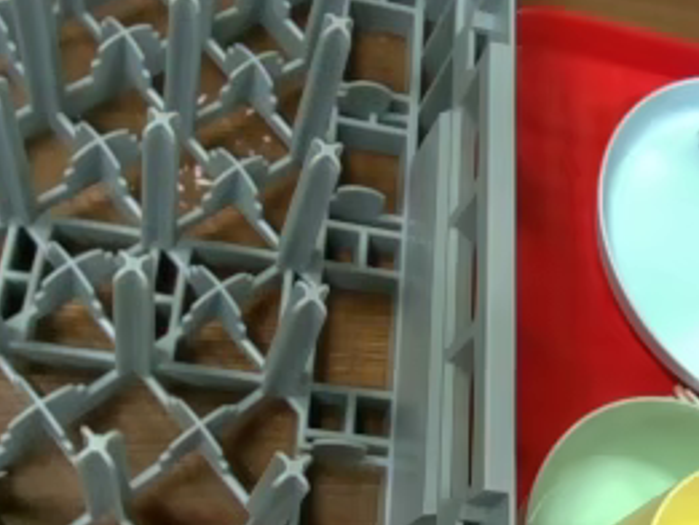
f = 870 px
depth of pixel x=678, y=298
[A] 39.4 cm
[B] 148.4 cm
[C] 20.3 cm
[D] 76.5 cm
A
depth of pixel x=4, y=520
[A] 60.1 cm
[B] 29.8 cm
B
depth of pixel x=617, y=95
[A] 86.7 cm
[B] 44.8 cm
B
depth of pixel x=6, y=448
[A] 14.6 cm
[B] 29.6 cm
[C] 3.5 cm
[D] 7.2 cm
B
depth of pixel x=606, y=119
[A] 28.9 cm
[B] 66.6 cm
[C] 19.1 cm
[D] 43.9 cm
D
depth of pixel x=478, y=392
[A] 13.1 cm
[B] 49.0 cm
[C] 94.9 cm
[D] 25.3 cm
D
